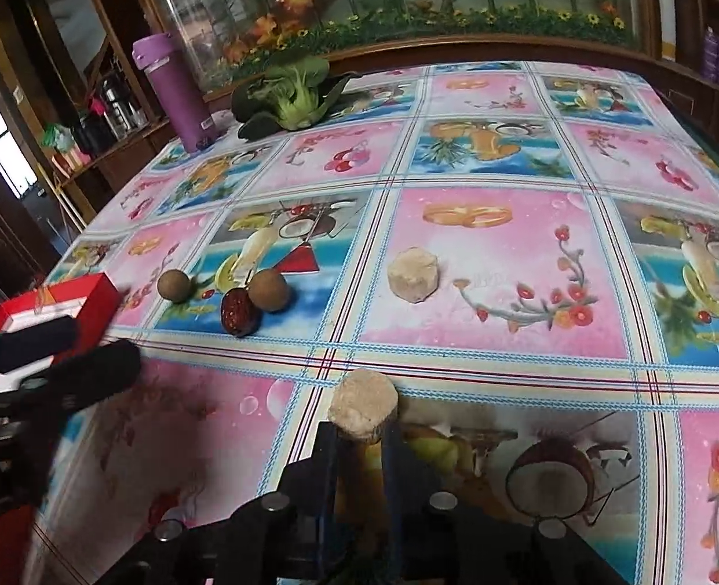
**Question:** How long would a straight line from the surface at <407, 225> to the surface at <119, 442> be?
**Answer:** Approx. 20.8 cm

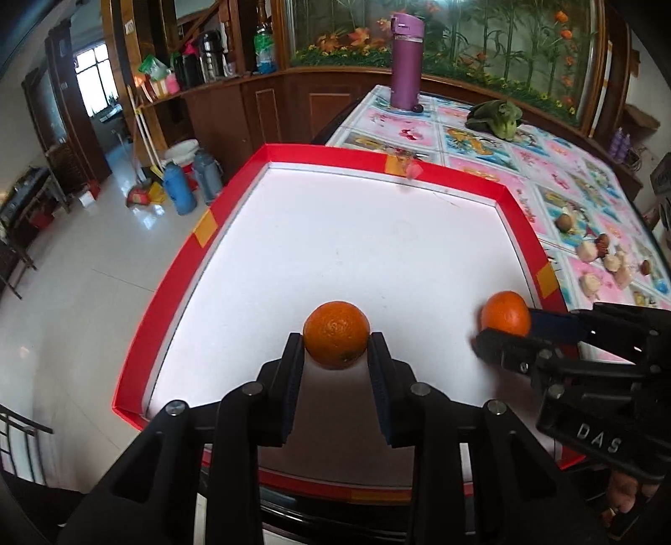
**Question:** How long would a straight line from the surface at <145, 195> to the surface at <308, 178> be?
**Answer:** Approx. 197.0 cm

